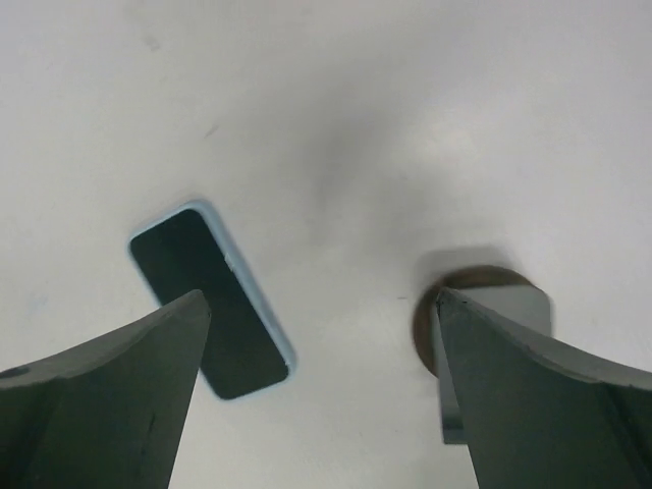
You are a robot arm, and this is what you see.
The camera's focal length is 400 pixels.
Question: Given the point at column 627, row 271 and the point at column 240, row 381, return the one closer to the camera.
Answer: the point at column 627, row 271

Question: Given the point at column 263, row 68 and the point at column 264, row 384, return the one closer to the camera.
Answer: the point at column 263, row 68

Question: Given the point at column 542, row 39 and the point at column 117, row 180, return the one closer to the camera.
Answer: the point at column 542, row 39

